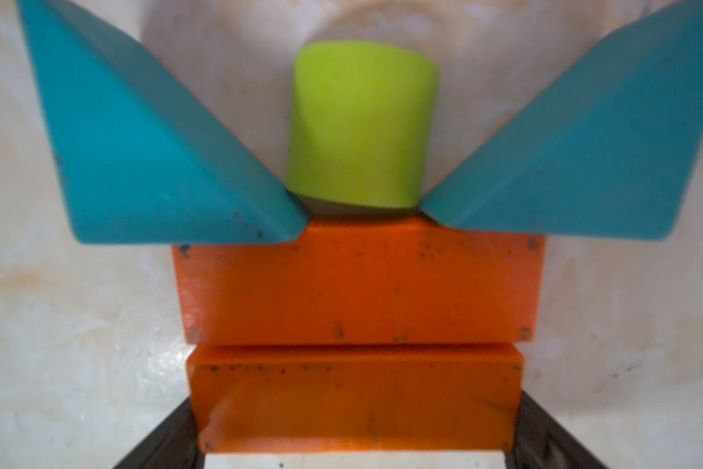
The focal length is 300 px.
### Tell me how far the end effector's fingertips are from the orange block at 359,285.
1: 0.068 meters
2: 0.143 meters
3: 0.047 meters
4: 0.099 meters
3

### how much to nudge the hand left or right for the lime-green cylinder at 361,123
right: 0.003 meters

### Give the vertical distance between the gripper's pointing direction and the lime-green cylinder at 361,123 in the hand-mounted camera view.
1: down: 0.080 meters
2: up: 0.080 meters
2

